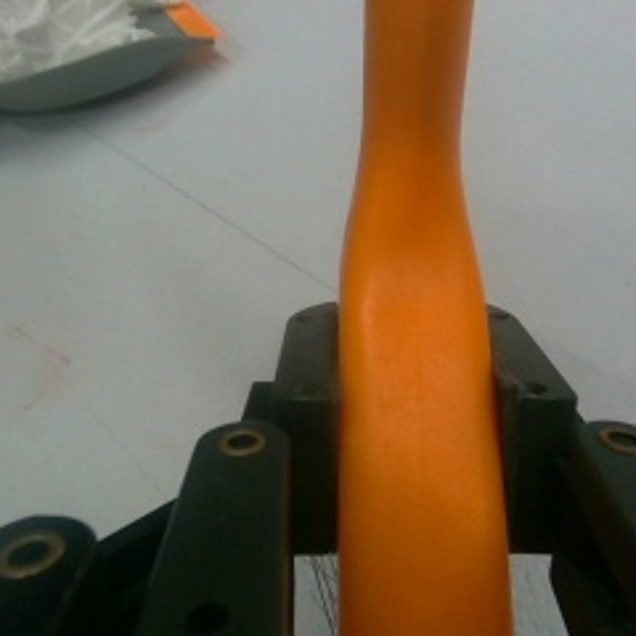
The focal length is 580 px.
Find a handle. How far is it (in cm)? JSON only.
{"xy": [417, 250], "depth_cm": 9.4}
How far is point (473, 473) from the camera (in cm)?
7.6
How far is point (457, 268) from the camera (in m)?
0.093
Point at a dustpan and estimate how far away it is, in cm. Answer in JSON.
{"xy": [83, 72], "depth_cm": 30.3}
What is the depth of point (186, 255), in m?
0.243
